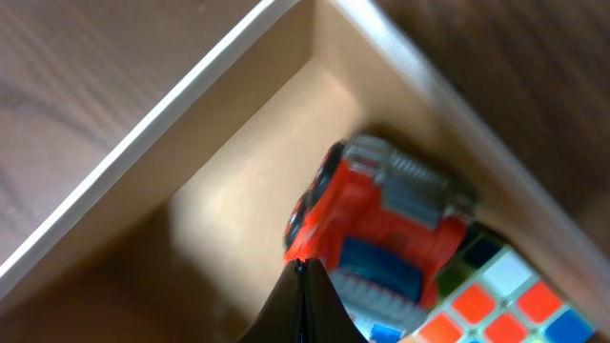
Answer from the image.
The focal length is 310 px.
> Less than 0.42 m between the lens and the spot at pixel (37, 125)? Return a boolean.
True
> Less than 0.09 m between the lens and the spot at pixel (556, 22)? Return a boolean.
False
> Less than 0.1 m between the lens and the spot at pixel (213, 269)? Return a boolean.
False
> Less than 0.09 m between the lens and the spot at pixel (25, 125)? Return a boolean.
False
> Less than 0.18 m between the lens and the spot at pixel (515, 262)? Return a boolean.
True
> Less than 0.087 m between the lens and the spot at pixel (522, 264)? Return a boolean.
False
